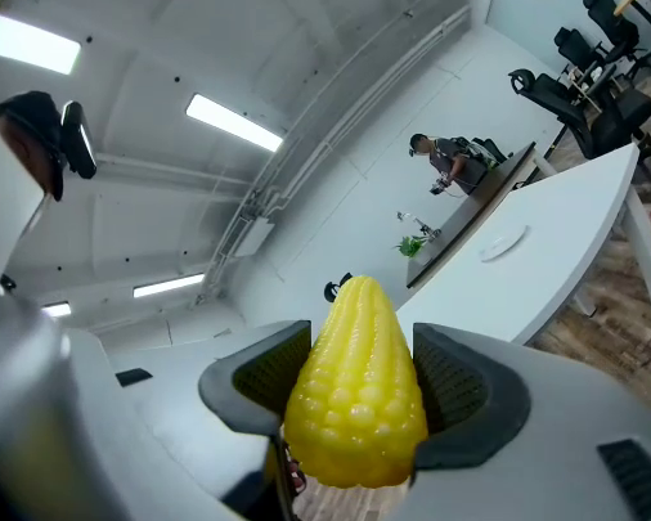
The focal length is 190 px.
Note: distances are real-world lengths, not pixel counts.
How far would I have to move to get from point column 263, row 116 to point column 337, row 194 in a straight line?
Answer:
Around 1.85 m.
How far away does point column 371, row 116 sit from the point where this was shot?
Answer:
Around 2.84 m.
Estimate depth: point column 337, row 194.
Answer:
Around 3.40 m.
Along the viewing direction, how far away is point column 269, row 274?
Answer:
Around 4.50 m.
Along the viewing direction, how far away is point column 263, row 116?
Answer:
Around 2.61 m.
